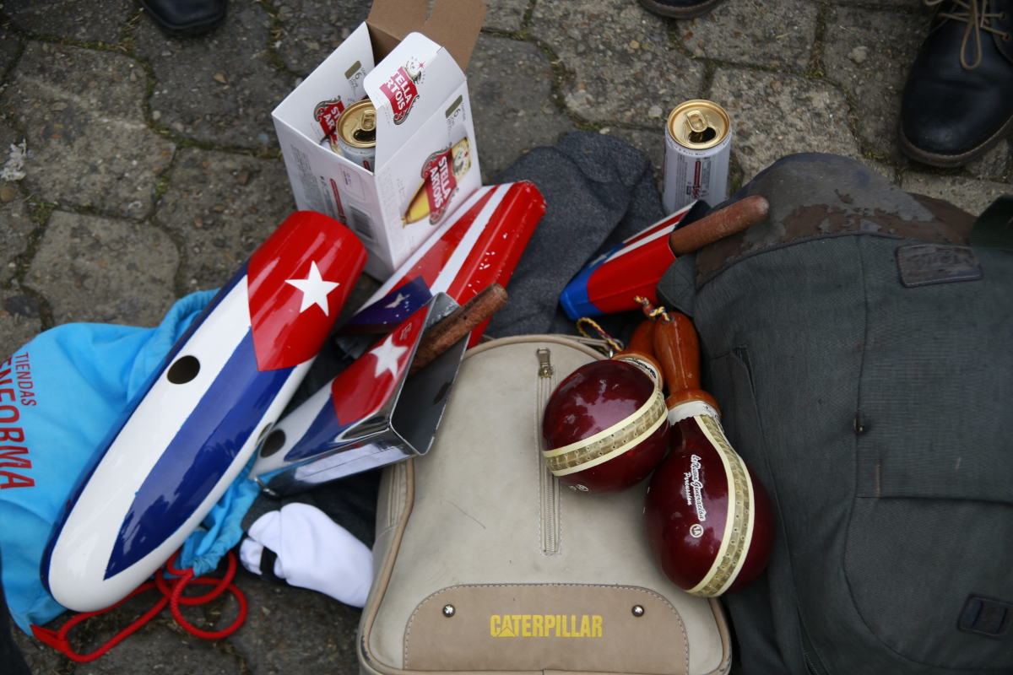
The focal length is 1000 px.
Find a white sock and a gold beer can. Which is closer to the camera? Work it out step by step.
White sock: pixel (311, 553), depth ~ 89.7 cm
Gold beer can: pixel (696, 155), depth ~ 99.0 cm
Depths: 89.7 < 99.0
Answer: white sock
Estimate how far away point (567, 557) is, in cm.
78.9
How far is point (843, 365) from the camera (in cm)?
76.0
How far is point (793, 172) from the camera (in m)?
0.874
